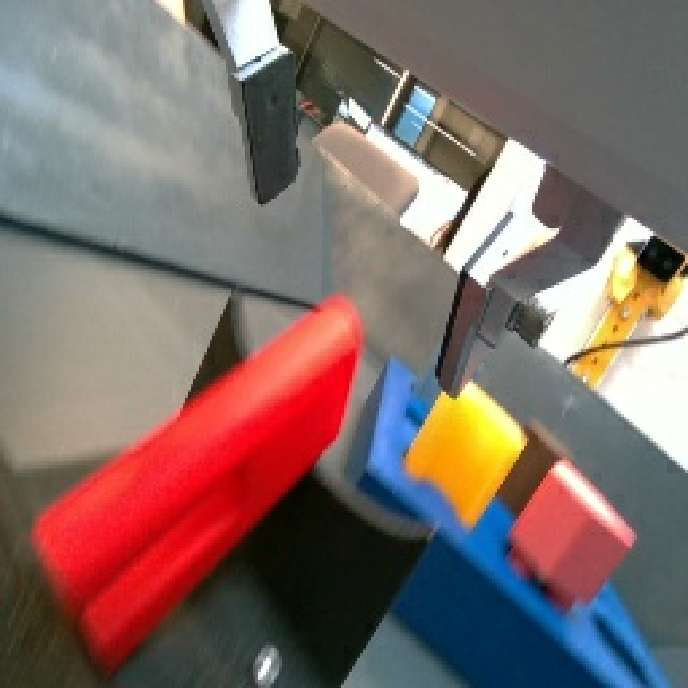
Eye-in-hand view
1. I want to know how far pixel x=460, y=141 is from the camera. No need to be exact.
334 cm
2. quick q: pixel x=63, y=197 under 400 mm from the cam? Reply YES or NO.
YES
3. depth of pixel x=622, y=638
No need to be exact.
28 cm
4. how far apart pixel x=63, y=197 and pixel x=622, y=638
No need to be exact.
45 cm
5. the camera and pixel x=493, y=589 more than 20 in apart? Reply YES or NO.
NO
